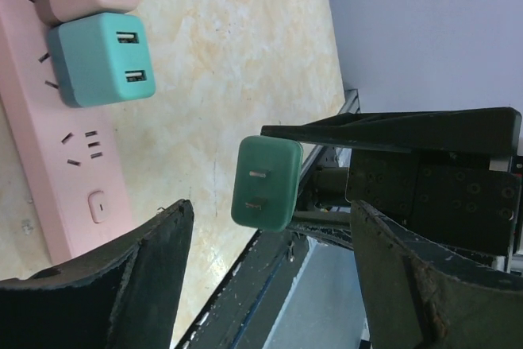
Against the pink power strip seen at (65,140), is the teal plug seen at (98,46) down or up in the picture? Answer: Up.
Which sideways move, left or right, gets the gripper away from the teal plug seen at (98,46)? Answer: Right.
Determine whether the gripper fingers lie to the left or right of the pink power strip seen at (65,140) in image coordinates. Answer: Right.
